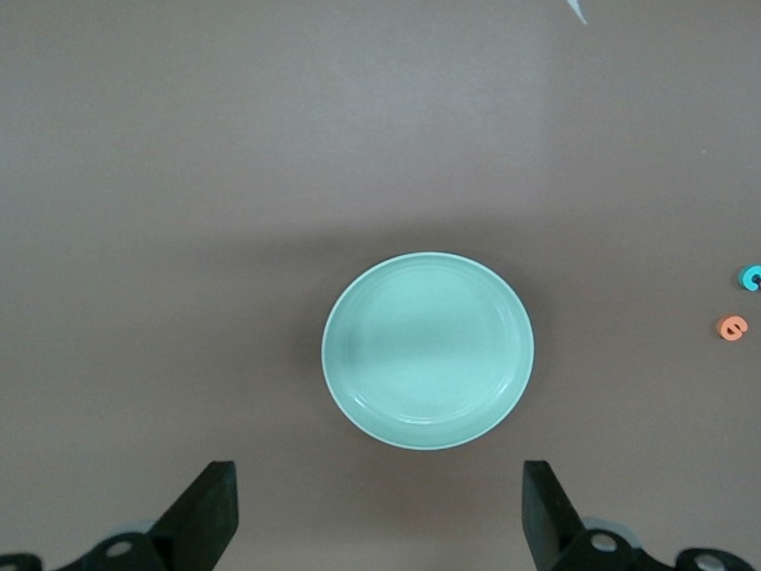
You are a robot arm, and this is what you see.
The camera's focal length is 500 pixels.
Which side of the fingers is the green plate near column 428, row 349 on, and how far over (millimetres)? right by 26
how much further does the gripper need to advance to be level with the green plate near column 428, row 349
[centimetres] 31.3
